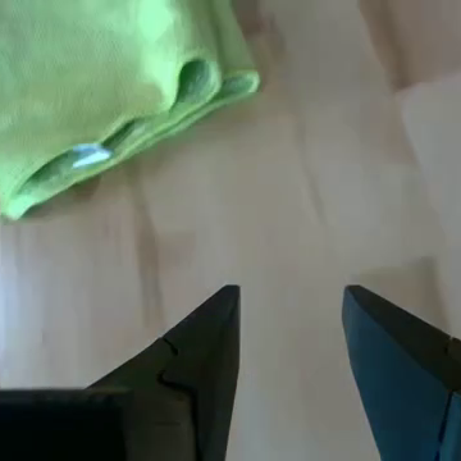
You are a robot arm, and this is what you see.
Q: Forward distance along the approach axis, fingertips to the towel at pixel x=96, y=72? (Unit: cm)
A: around 12.7cm
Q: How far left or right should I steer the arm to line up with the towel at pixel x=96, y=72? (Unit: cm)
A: left by 9.3cm
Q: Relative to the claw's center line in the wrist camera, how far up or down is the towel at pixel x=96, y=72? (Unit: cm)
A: up by 6.1cm
